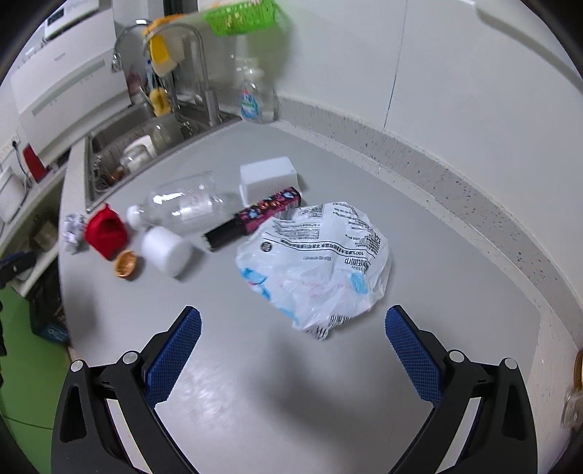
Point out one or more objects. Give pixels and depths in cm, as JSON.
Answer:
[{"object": "crumpled printed plastic bag", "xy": [321, 263], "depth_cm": 19.0}]

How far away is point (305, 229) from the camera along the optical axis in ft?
0.679

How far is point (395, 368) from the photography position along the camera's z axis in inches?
6.81

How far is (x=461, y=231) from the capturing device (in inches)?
10.47

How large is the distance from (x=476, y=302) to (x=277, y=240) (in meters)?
0.254

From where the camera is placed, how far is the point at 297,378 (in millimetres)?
172

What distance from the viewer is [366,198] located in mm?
297

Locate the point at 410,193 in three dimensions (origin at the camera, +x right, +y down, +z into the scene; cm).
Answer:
(18.1, -8.4, 30.6)

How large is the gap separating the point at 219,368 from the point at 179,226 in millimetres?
186

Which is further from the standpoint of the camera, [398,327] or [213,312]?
[213,312]

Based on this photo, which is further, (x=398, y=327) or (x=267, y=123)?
(x=267, y=123)

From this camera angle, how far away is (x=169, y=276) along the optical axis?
21.1 cm

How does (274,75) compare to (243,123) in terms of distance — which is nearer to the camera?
(274,75)

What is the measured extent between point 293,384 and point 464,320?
0.203 metres

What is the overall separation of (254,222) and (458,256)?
270 millimetres

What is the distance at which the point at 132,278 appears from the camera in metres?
0.222

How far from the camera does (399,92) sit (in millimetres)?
241

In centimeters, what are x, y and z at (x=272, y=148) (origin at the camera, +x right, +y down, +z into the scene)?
(-3.9, -17.7, 37.0)
